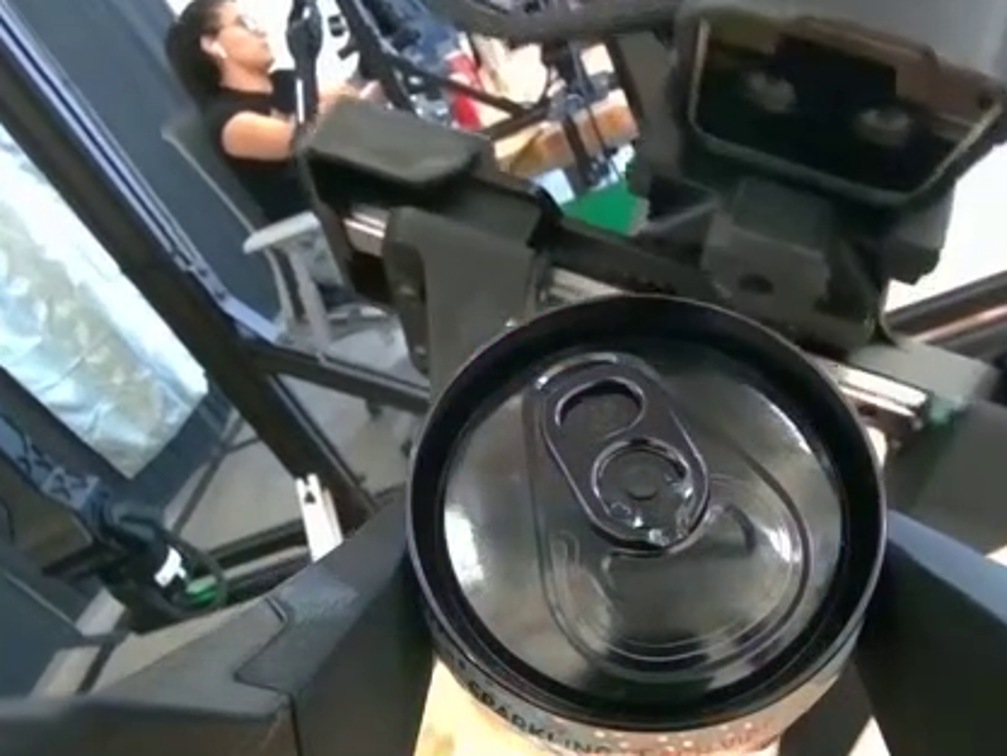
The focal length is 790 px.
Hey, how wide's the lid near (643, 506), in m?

roughly 0.043m

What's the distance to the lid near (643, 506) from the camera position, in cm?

Around 8.8cm.

